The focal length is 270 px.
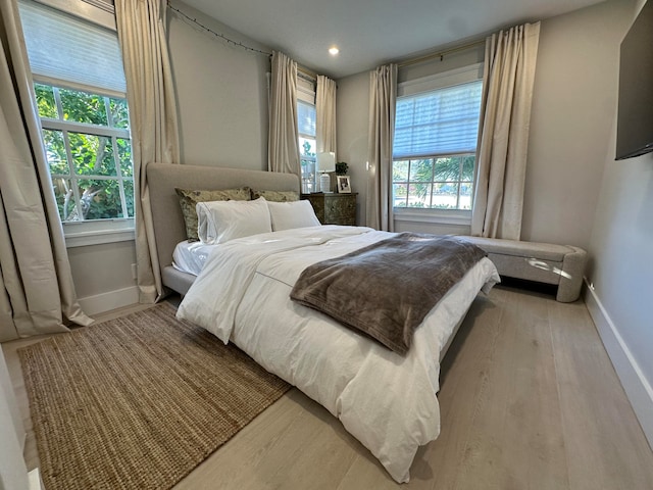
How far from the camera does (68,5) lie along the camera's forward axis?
6.37 feet

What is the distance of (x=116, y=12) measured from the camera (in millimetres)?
2098

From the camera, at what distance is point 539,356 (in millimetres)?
1721

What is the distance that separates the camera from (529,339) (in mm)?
1917

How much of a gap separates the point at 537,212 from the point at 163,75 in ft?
13.3

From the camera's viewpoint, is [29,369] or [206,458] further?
[29,369]

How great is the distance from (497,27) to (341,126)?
7.14ft

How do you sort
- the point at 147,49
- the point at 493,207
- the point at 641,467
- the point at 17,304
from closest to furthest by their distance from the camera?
the point at 641,467
the point at 17,304
the point at 147,49
the point at 493,207

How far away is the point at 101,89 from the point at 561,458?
3.65 m

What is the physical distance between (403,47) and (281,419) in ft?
13.0

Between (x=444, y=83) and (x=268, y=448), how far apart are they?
13.3 ft

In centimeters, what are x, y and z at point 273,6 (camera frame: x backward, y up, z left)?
(-253, 226, 50)

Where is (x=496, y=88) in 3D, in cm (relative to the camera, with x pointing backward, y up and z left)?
(-298, 175, -190)

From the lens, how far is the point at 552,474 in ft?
3.34

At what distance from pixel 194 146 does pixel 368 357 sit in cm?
268

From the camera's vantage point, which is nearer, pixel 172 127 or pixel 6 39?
pixel 6 39

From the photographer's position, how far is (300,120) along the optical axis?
12.6 feet

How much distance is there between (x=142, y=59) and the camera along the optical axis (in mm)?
2230

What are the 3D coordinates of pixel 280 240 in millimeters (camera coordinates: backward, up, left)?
(-2066, 36, 360)

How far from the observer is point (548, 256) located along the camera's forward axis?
8.40ft

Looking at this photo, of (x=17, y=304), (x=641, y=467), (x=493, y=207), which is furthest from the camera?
(x=493, y=207)

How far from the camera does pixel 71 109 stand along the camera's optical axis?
2.09 metres
